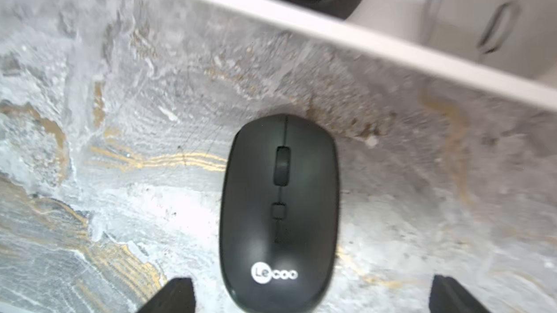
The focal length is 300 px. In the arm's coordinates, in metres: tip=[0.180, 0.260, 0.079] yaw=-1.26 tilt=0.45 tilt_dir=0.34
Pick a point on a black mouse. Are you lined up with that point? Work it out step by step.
Black mouse: at (280, 188)
Spot straight below the gripper: (318, 237)
Error right in the image ≈ -0.018 m
Error up in the image ≈ 0.022 m
Image right, in the arm's axes = (cos(yaw), sin(yaw)) = (cos(-1.26), sin(-1.26)) = (0.306, -0.952)
Image up, in the arm's axes = (-sin(yaw), cos(yaw)) = (0.952, 0.306)
Move = error right × image right + error up × image up = -0.018 × (0.306, -0.952) + 0.022 × (0.952, 0.306) = (0.015, 0.024) m
New position = tip + move = (0.180, 0.260) + (0.015, 0.024) = (0.195, 0.284) m
Distance to move = √(0.015² + 0.024²) = 0.028 m
Lined up (within 0.02 m)? 0.028 ≥ 0.02, so no
